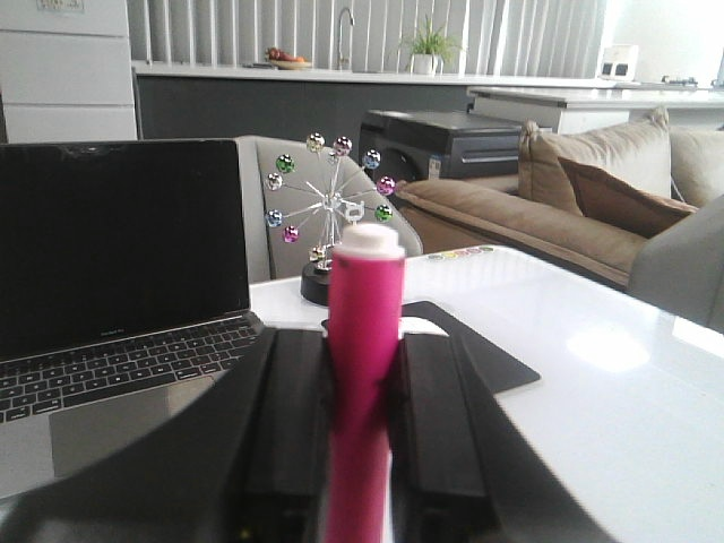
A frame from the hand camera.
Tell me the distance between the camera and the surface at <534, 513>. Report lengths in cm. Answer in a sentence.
Measured from the camera, the surface at <534, 513> is 6.8 cm away.
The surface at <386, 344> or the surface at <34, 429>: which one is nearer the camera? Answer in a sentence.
For the surface at <386, 344> versus the surface at <34, 429>, closer to the camera is the surface at <386, 344>.
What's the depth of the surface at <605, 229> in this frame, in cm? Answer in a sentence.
In camera coordinates, the surface at <605, 229> has a depth of 128.2 cm.
